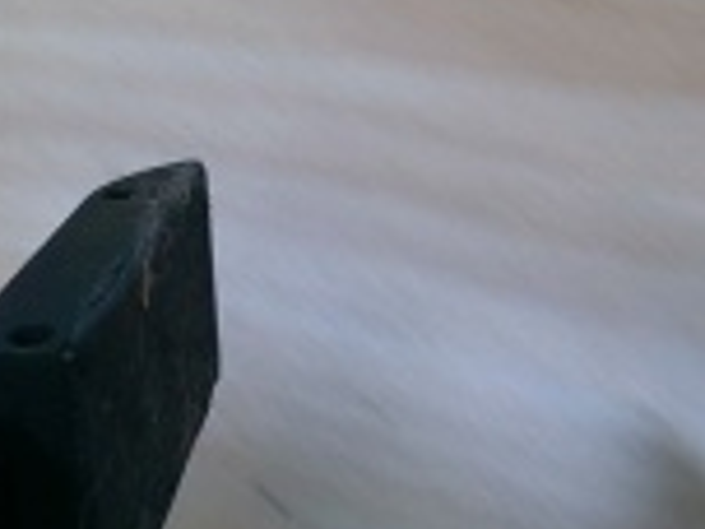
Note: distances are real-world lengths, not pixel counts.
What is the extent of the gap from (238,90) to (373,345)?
44mm

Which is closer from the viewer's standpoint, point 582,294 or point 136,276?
point 136,276

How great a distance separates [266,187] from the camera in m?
0.137

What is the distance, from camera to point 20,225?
13.5 centimetres

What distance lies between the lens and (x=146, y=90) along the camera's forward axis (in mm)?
145

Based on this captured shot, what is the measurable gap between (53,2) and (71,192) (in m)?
0.034

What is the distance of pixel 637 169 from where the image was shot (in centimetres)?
13.8

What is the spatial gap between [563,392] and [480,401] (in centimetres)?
1.0

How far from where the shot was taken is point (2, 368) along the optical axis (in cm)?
6.9

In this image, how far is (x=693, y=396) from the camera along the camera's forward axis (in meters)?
0.122

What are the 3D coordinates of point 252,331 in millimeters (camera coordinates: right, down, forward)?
(-12, 8, 127)

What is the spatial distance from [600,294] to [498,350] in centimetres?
1.6

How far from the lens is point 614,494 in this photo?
0.117 meters

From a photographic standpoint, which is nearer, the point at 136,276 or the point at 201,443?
the point at 136,276

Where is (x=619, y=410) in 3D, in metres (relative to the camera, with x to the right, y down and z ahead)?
(0.033, 0.018, 0.122)

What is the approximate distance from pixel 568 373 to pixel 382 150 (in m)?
0.040

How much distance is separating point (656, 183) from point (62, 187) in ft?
0.264

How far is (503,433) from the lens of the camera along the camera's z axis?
0.121 metres

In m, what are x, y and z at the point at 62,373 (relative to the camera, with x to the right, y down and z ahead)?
(-0.019, 0.007, 0.069)

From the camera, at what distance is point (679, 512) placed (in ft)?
0.380
